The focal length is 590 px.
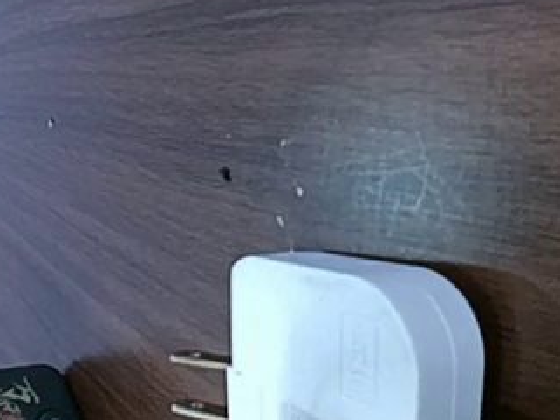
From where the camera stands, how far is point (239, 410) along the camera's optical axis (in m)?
0.117

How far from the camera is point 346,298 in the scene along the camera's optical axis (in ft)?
0.302

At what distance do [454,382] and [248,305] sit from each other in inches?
1.73

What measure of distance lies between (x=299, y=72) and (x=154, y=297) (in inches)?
3.24

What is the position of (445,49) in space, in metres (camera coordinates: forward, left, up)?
(0.101, -0.030, 0.029)

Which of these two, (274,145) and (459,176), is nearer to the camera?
(459,176)

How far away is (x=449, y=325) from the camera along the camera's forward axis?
86mm

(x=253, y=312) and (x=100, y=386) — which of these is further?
(x=100, y=386)

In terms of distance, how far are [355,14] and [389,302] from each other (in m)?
0.062

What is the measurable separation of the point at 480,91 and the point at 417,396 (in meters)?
0.052

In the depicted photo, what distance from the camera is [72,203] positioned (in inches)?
8.36

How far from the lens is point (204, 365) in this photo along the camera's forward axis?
0.152m

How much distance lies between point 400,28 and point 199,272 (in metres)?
0.082

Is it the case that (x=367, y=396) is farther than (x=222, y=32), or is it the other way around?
(x=222, y=32)

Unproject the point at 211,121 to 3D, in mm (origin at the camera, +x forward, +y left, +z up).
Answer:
(150, 18, 23)

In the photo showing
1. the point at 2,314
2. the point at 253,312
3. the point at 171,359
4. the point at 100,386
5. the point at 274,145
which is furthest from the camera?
the point at 2,314

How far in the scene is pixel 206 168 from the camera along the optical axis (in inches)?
5.97

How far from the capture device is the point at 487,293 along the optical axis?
9.7 cm

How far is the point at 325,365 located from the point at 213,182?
6.7 cm

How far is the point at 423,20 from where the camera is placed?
105 millimetres

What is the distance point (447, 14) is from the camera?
10.1 cm

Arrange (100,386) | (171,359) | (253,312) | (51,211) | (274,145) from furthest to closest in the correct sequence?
(51,211), (100,386), (171,359), (274,145), (253,312)

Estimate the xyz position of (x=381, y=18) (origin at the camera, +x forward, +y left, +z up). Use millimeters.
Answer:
(112, -20, 38)
